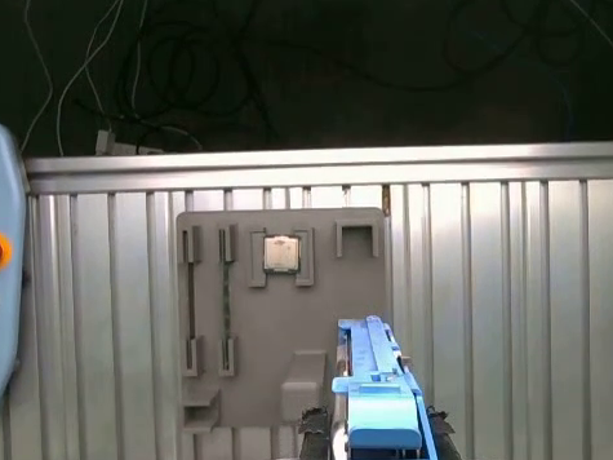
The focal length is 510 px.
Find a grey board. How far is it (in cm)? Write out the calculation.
Pixel: (257, 327)
Opposite edges: (180, 322), (386, 316)
Size in pixels = √((386 - 180)² + (322 - 316)²) = 206 px
True size ≈ 20.2 cm
Distance = focal length × true size / size in pixels = 510 × 20.2 / 206 = 50.0 cm
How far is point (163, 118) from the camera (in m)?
1.35
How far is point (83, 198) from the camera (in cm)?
51.6
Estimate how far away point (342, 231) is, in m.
0.51
